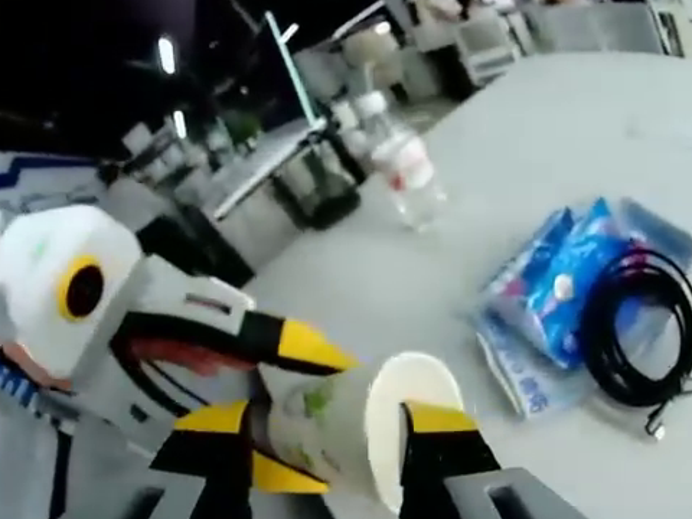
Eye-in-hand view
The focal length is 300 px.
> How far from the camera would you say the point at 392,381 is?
approx. 103 mm
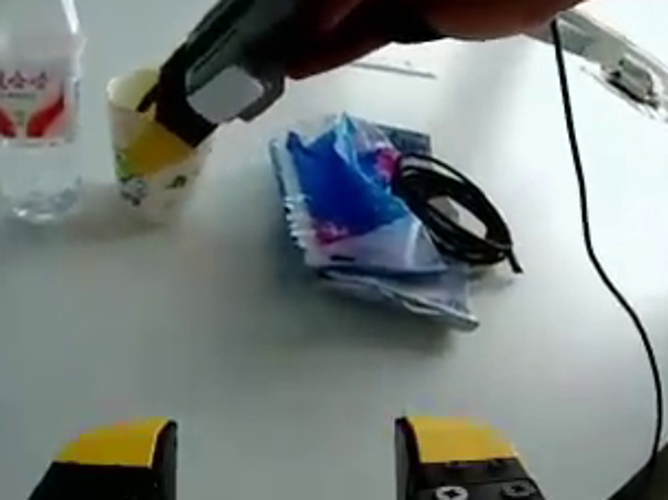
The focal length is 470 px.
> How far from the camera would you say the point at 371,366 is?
approx. 247 mm
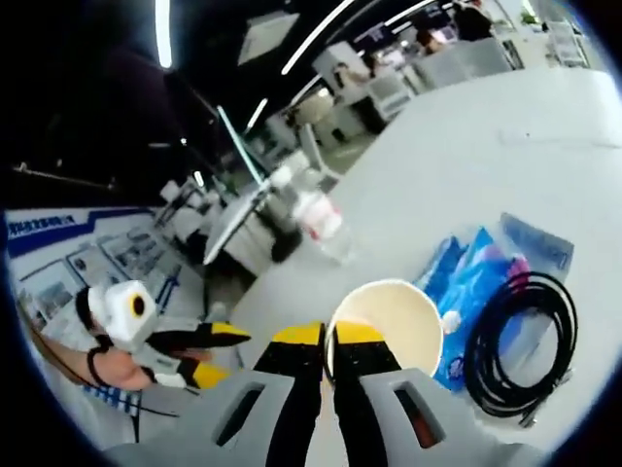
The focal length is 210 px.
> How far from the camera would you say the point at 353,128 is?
approx. 3572 mm
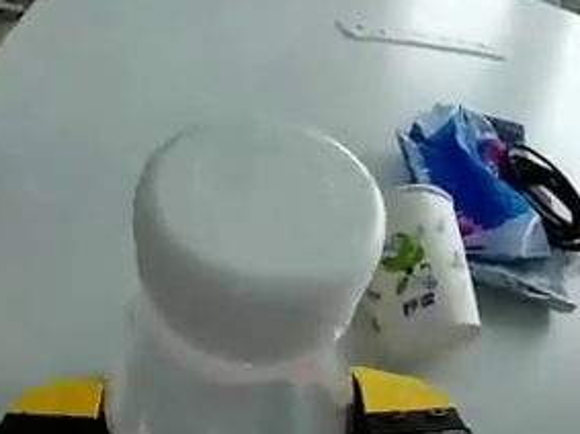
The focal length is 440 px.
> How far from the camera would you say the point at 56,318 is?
approx. 206 mm
